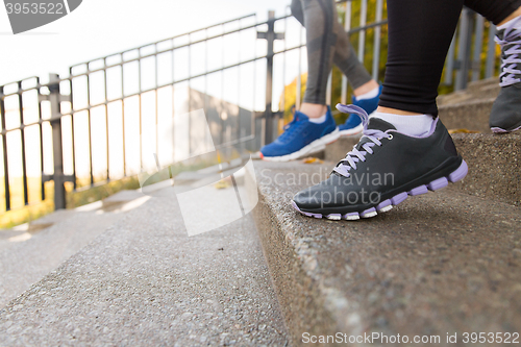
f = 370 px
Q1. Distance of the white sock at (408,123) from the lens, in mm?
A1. 540

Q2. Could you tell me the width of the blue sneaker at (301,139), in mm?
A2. 109

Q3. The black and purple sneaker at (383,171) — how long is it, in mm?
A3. 244

